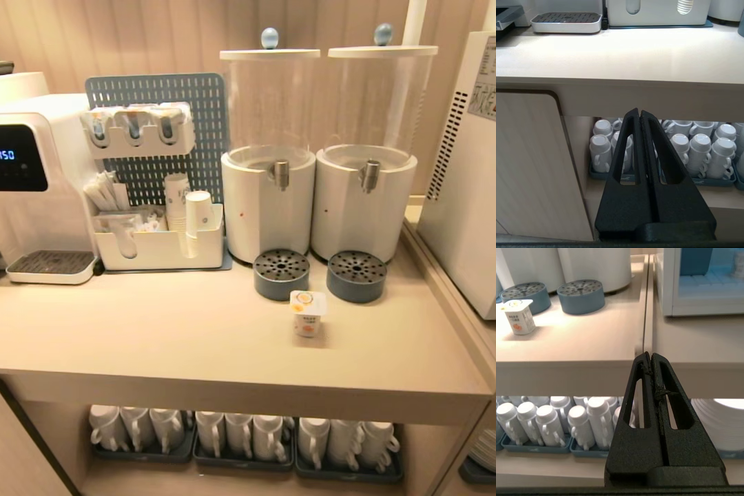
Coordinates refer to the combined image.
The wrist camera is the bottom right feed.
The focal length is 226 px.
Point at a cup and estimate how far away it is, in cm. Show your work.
Location: (517, 317)
Edge pixels: (517, 299), (521, 335)
Apparent span = sqrt((521 - 517)^2 + (335 - 299)^2) = 36 px
Physical span ≈ 7.9 cm
Depth = focal length * physical span / apparent span = 226 * 7.9 / 36 = 49.6 cm
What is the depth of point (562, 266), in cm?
64.0
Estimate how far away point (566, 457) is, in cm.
80.1
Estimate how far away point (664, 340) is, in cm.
44.7
